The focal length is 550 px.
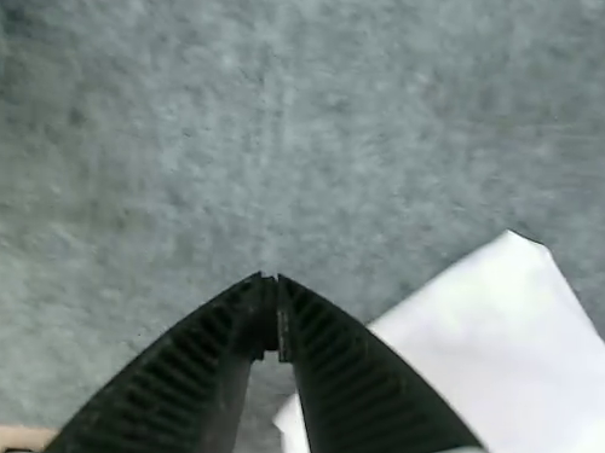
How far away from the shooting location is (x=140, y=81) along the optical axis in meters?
0.215

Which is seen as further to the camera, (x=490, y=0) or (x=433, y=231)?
(x=433, y=231)

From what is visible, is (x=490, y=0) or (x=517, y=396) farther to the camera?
(x=517, y=396)

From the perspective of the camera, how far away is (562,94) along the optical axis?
23.1cm

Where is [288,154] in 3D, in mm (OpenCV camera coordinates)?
(-6, -30, 228)

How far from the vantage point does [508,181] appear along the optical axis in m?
0.240

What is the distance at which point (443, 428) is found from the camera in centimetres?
8.7

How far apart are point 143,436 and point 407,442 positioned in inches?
1.62

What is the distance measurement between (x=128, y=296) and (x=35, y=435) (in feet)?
0.280

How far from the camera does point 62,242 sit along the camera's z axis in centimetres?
23.0

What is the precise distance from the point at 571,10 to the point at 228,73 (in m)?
0.138

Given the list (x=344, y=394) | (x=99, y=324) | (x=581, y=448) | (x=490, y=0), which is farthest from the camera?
(x=581, y=448)

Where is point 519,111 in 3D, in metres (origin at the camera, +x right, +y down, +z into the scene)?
(0.090, -0.048, 0.231)

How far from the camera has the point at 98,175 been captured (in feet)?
0.734

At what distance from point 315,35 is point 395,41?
0.104 ft

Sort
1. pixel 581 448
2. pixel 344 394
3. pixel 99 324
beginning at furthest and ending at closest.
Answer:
pixel 581 448 > pixel 99 324 > pixel 344 394

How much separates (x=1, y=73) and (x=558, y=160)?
0.752 feet

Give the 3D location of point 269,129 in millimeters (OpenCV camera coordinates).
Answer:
(-14, -40, 225)

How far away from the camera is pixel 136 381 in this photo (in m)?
0.096

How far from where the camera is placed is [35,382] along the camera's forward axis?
247 mm

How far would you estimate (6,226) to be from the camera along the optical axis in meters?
0.227

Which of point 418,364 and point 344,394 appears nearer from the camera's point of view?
point 344,394

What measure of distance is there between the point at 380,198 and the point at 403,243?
0.023 m
